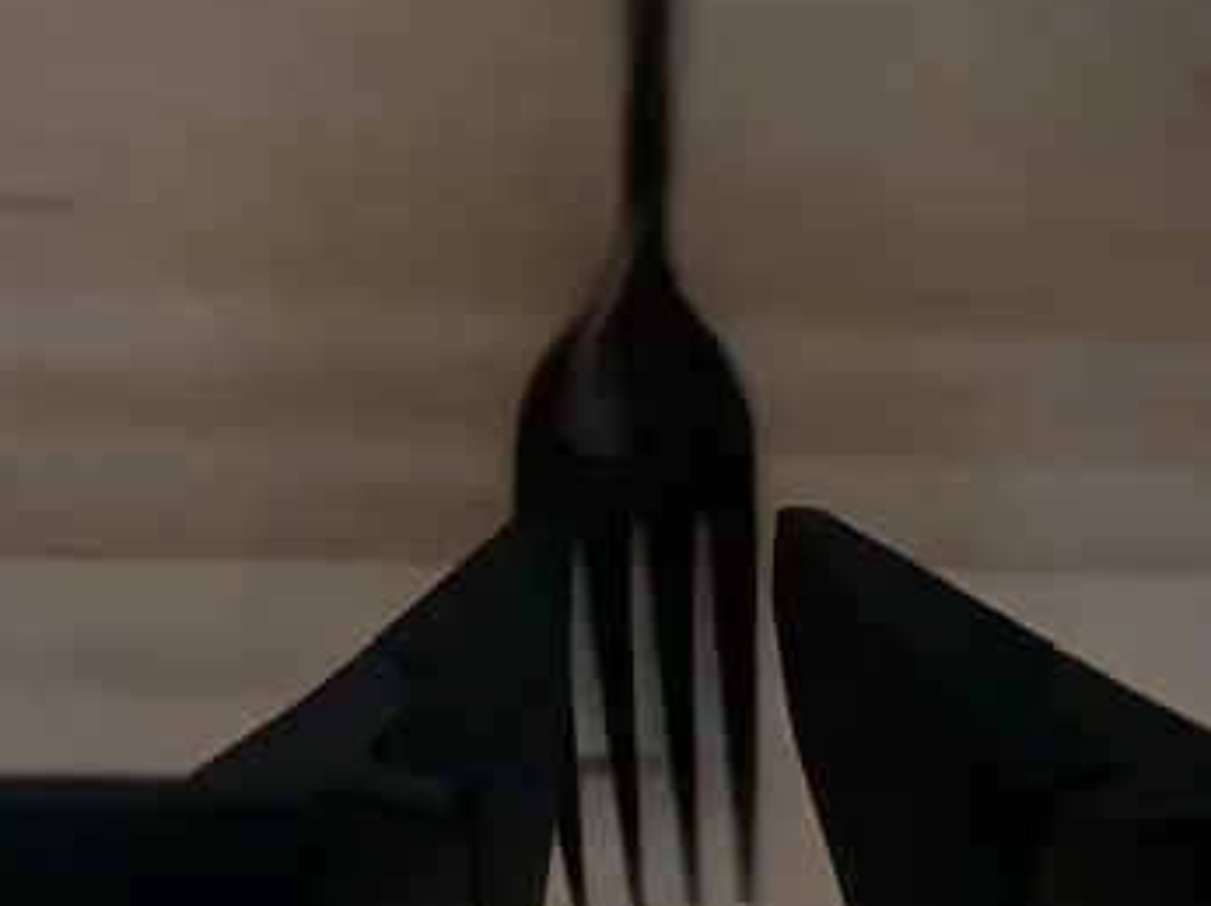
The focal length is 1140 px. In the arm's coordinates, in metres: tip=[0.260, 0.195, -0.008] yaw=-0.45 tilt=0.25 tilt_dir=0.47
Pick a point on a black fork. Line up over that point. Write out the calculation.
Black fork: at (649, 428)
Spot straight below the gripper: (671, 541)
Error right in the image ≈ -0.003 m
Error up in the image ≈ 0.012 m
Image right, in the arm's axes = (cos(yaw), sin(yaw)) = (cos(-0.45), sin(-0.45)) = (0.900, -0.435)
Image up, in the arm's axes = (-sin(yaw), cos(yaw)) = (0.435, 0.900)
Move = error right * image right + error up * image up = -0.003 * (0.900, -0.435) + 0.012 * (0.435, 0.900) = (0.003, 0.012) m
Target = tip + move = (0.260, 0.195) + (0.003, 0.012) = (0.263, 0.207) m
Distance to move = sqrt(0.003^2 + 0.012^2) = 0.012 m
Lined up already (within 0.02 m)? 0.012 < 0.02, so yes
